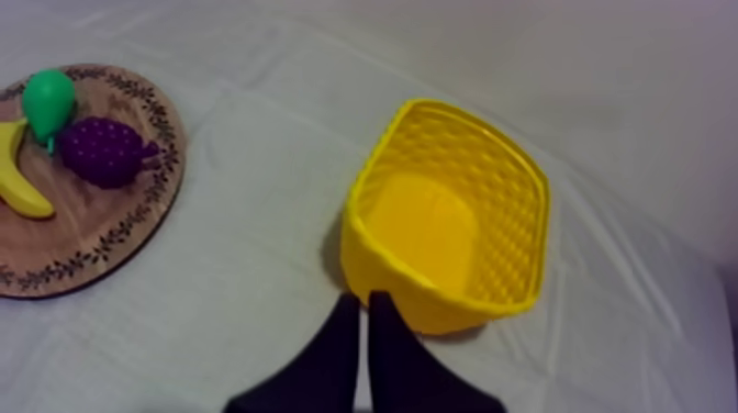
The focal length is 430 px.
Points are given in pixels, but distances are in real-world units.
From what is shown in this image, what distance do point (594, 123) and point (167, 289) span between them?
1.983 ft

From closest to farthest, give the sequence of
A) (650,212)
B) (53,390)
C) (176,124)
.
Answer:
(53,390), (176,124), (650,212)

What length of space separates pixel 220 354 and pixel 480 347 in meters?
0.249

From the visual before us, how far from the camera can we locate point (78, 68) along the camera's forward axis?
40.8 cm

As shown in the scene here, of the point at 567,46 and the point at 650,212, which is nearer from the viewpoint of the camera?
the point at 567,46

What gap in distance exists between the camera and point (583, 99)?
568 millimetres

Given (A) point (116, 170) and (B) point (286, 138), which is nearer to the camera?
(A) point (116, 170)

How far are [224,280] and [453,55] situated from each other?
0.445 meters

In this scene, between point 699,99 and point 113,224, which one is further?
point 699,99

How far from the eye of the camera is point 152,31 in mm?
491

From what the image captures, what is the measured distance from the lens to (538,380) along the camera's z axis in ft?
1.335

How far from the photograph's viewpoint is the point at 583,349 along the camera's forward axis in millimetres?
450

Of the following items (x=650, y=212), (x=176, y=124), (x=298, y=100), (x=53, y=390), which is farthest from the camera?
(x=650, y=212)

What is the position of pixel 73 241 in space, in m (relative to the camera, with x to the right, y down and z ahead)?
(-0.278, 0.030, 0.311)

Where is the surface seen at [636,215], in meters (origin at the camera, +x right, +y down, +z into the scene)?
(0.437, 0.014, 0.640)

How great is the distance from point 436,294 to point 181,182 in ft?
0.875

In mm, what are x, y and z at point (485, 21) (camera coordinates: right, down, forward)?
(146, -261, 546)

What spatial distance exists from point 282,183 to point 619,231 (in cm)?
50.8

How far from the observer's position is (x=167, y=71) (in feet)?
1.514

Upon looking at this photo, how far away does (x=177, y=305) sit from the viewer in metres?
0.326

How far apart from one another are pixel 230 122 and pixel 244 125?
0.017m

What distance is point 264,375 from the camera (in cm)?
32.2

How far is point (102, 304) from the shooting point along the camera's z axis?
29.9 centimetres
